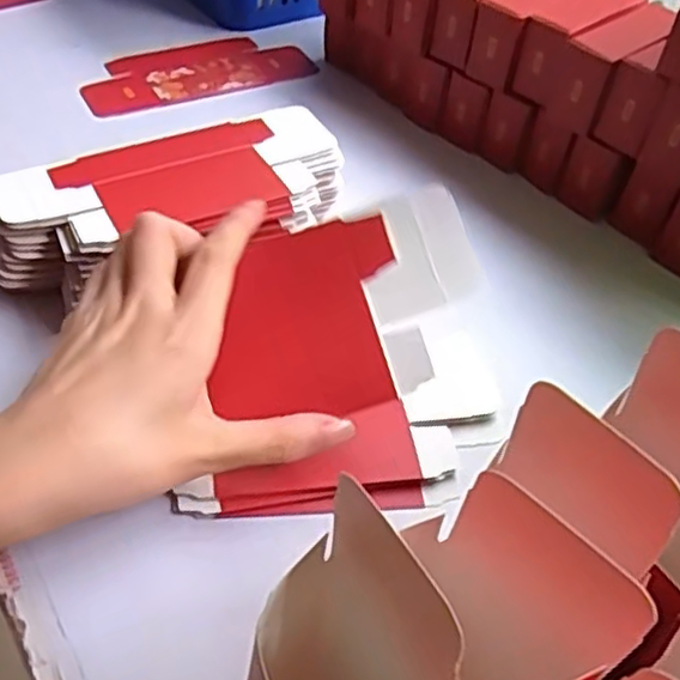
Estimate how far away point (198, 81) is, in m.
0.589
